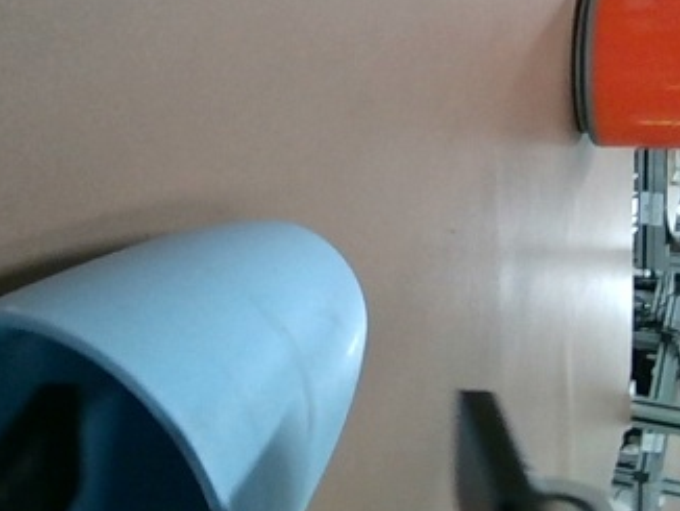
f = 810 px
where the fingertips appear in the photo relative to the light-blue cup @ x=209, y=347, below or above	below
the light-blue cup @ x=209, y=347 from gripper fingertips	1.2 inches
